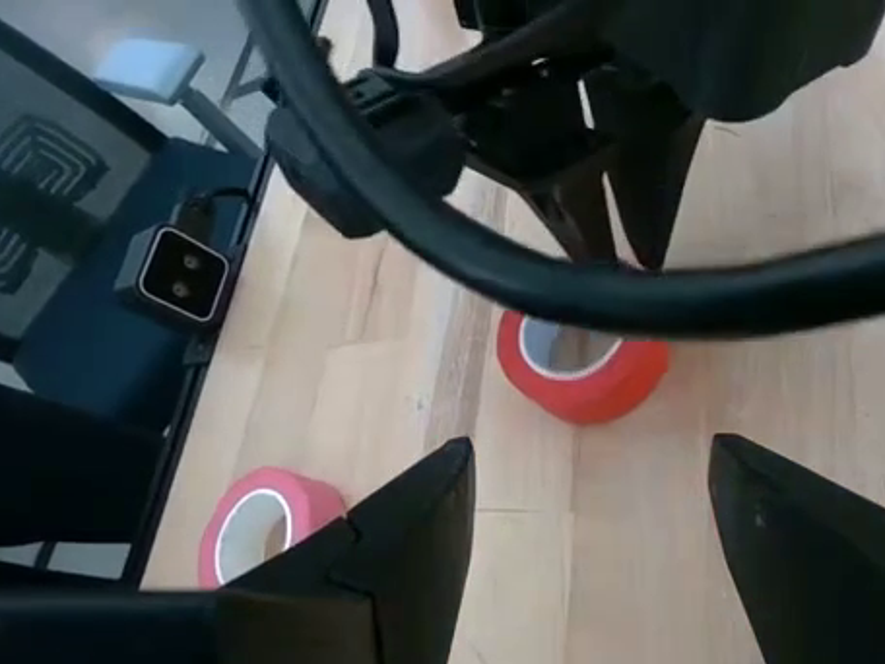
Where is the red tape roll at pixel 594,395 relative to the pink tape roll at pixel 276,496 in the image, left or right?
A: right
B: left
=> A
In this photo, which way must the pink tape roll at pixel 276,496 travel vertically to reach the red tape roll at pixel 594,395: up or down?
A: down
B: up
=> B
